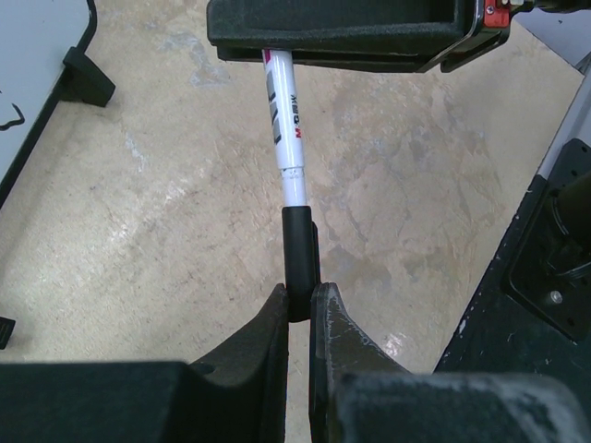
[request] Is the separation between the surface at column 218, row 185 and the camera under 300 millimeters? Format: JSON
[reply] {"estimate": true}
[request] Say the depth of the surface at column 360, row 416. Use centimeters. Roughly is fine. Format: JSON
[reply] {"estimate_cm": 3}
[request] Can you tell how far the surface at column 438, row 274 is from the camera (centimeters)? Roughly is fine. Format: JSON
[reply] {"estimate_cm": 27}
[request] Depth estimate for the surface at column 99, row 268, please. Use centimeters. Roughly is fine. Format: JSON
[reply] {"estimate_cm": 22}
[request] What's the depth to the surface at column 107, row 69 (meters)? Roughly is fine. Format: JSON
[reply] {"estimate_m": 0.28}
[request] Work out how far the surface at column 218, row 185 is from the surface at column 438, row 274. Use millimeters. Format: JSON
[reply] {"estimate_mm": 160}
